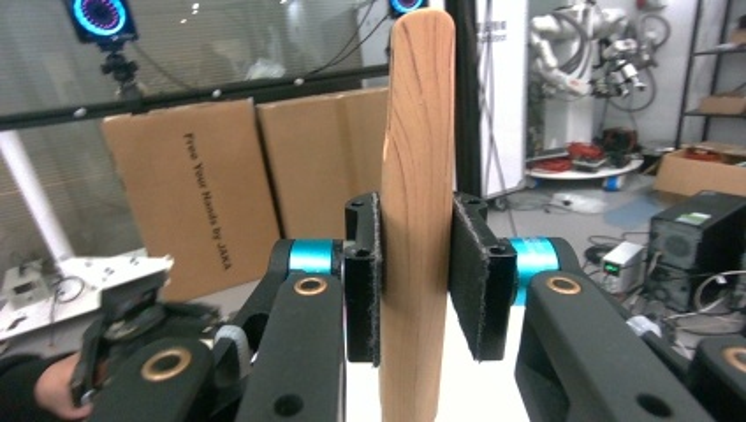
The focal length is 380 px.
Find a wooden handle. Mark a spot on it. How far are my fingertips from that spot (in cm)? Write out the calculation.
Where the fingertips would meet: pixel (403, 232), depth ≈ 11.2 cm
Wooden handle: pixel (417, 146), depth ≈ 9.5 cm
Ahead = object depth - fingertip depth = 9.5 - 11.2 = -1.7 cm
Right of the fingertips ≈ 0.2 cm
Down from the fingertips ≈ -2.2 cm
Distance = √(ahead² + right² + down²) = √((-1.7)² + 0.2² + (-2.2)²) = 2.8 cm
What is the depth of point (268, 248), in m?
2.04
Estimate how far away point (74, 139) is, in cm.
227.2
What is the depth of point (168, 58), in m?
2.31
